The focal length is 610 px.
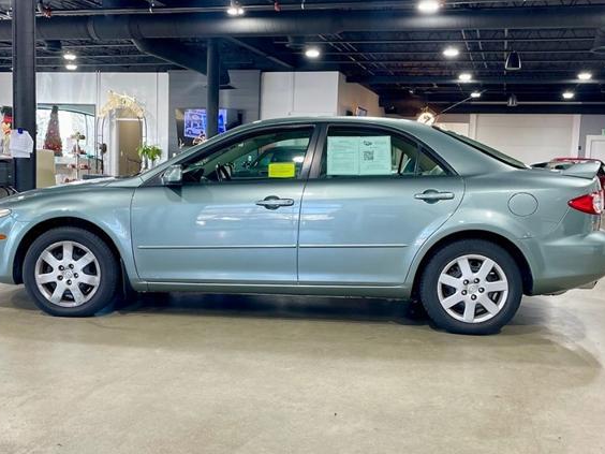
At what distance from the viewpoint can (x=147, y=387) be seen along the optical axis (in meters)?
2.67

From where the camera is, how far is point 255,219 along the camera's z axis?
3.58 m

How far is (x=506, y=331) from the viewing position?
3.72 meters

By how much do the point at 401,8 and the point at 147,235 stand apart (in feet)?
24.6

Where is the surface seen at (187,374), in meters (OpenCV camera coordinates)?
(-0.54, 0.69, 2.85)

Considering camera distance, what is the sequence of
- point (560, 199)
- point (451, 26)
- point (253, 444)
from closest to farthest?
1. point (253, 444)
2. point (560, 199)
3. point (451, 26)

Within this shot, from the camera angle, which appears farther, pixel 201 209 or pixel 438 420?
pixel 201 209

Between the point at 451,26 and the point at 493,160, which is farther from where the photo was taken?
the point at 451,26

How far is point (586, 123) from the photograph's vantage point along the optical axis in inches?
846

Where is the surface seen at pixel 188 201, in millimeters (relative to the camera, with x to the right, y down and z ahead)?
(-689, -155, 3667)

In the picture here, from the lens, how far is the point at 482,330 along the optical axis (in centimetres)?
353

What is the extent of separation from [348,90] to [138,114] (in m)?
5.87

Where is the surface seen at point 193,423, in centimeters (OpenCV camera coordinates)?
(-41, 74, 232)

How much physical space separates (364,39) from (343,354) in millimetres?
10609

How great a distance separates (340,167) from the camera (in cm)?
366

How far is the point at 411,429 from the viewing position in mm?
2309

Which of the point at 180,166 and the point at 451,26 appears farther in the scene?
the point at 451,26

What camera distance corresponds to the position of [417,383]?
280cm

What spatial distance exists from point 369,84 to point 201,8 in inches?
384

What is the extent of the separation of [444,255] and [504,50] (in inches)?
470

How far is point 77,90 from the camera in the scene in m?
17.4

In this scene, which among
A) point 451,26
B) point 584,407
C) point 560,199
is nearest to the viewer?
point 584,407

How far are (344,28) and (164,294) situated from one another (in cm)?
644
